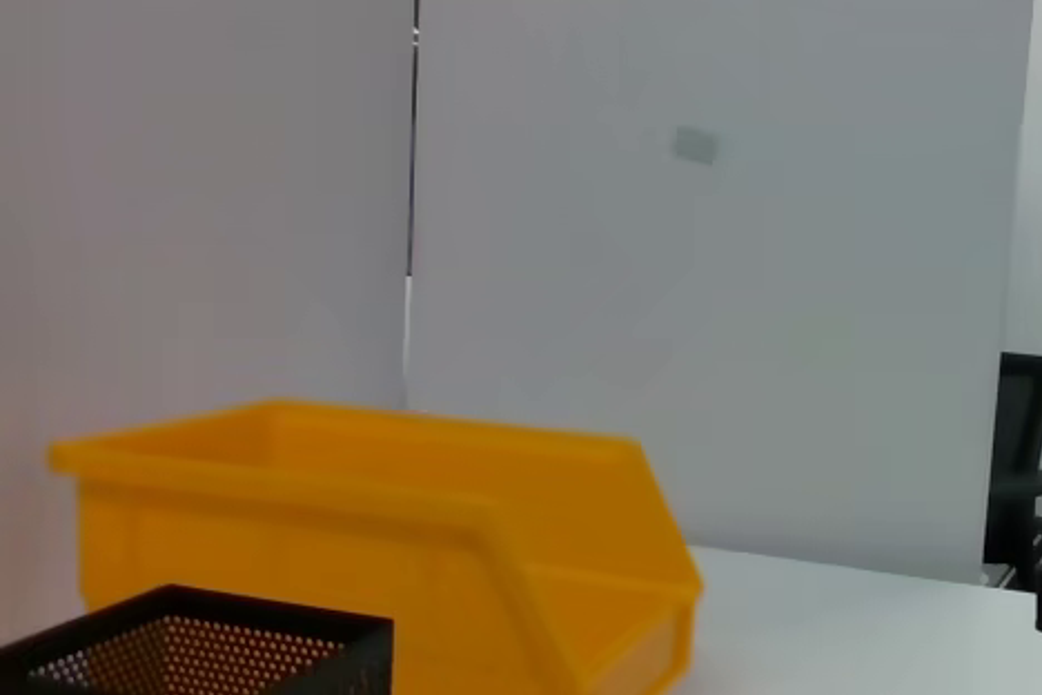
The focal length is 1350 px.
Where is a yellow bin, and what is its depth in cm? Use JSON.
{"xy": [526, 640], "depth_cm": 46.1}
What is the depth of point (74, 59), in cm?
63.2
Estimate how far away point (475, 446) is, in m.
0.596
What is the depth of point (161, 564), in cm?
50.5
